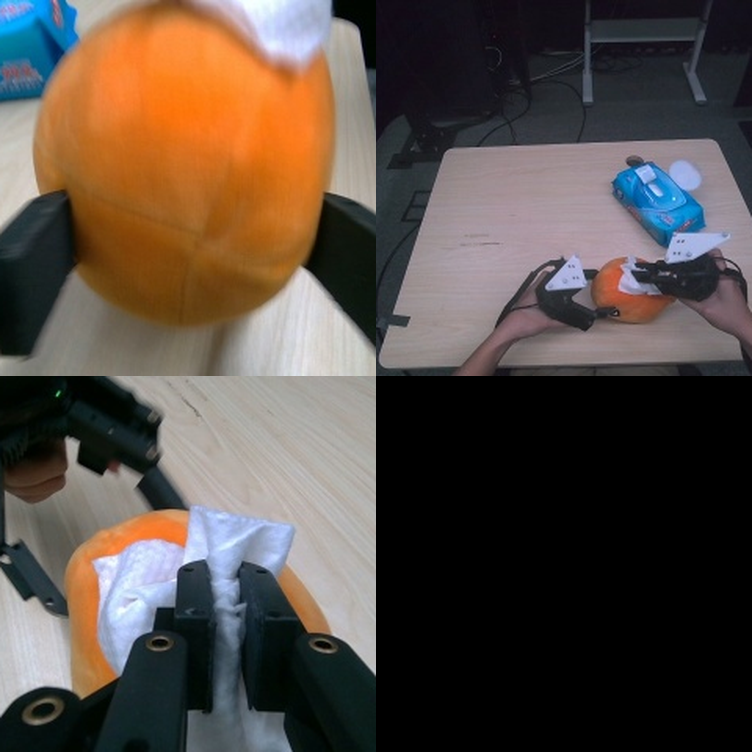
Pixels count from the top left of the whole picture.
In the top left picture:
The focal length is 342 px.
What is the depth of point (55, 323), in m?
0.155
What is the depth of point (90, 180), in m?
0.081
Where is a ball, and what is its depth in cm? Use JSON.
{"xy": [184, 168], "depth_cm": 7.3}
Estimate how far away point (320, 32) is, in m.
0.084
